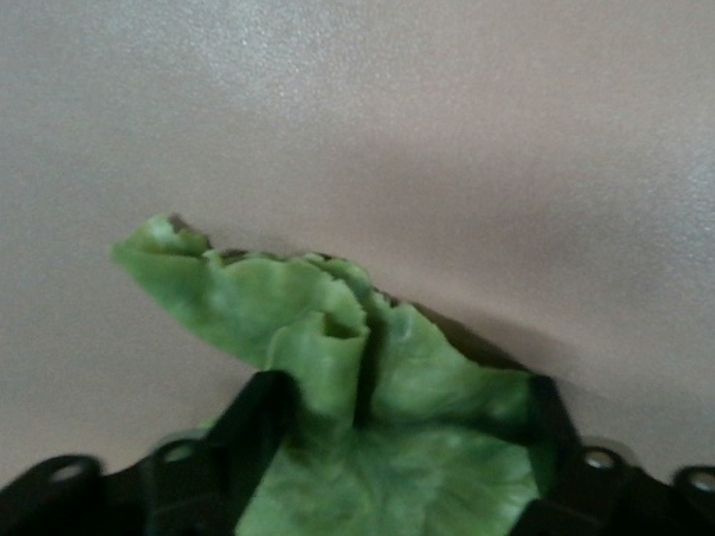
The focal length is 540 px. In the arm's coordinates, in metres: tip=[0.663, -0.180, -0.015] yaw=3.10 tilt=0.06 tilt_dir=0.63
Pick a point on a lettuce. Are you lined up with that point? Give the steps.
Lettuce: pixel (350, 404)
Going straight down, the gripper lands at: (402, 412)
Error right in the picture ≈ -0.011 m
Error up in the picture ≈ 0.014 m
Picture right, in the arm's axes = (cos(yaw), sin(yaw)) = (cos(3.10), sin(3.10)) = (-0.999, 0.042)
Picture up, in the arm's axes = (-sin(yaw), cos(yaw)) = (-0.042, -0.999)
Move = error right · picture right + error up · picture up = -0.011 · (-0.999, 0.042) + 0.014 · (-0.042, -0.999) = (0.010, -0.014) m
New position = tip + move = (0.663, -0.180) + (0.010, -0.014) = (0.673, -0.194) m
Length of the move = √(0.010² + (-0.014)²) = 0.017 m
Lined up (within 0.02 m)? 0.017 < 0.02, so yes
